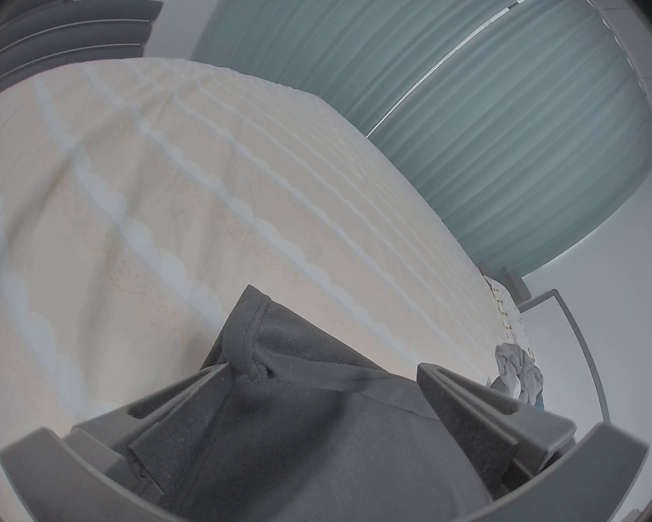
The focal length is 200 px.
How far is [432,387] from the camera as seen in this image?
2.87 inches

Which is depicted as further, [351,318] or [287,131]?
[287,131]

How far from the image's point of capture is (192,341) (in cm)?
8.5

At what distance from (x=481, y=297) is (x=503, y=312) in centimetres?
43.3

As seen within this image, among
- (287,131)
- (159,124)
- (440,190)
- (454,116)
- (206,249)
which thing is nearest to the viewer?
(206,249)

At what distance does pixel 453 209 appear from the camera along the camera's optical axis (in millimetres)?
1273

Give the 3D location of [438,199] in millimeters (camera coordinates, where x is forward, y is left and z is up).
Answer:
(1273, -781, 433)

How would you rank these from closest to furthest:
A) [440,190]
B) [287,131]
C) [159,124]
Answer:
[159,124] → [287,131] → [440,190]

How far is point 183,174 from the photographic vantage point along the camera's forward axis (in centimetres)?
13.2

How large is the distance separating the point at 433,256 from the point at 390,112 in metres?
1.103

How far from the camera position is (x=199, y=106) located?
196 millimetres

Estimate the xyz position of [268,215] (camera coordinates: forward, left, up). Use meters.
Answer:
(0.170, 0.050, 0.040)

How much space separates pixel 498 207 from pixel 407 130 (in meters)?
0.833

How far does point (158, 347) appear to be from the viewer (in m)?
0.073

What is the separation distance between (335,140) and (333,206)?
0.322 meters

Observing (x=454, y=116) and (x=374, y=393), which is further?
(x=454, y=116)

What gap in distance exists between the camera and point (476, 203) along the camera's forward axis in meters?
1.190

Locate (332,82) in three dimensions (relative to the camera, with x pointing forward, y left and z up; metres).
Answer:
(1.038, -0.046, 1.134)

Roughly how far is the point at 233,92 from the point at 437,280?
1.743 feet

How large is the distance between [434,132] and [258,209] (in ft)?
4.503

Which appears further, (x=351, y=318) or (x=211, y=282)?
(x=351, y=318)

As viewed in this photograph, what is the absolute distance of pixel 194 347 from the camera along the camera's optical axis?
3.31 inches

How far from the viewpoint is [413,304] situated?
0.254 meters
